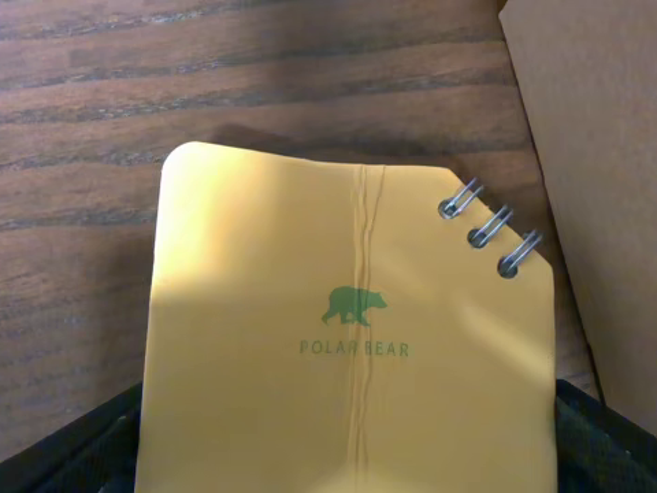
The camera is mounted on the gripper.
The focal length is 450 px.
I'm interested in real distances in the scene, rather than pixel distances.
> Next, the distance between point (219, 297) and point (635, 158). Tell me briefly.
As the crow flies, point (219, 297) to point (635, 158) is 7.7 centimeters.
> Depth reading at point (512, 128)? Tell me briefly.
In camera coordinates, point (512, 128) has a depth of 11.1 centimeters.
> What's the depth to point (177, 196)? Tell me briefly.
Point (177, 196) has a depth from the camera of 8.6 centimeters.
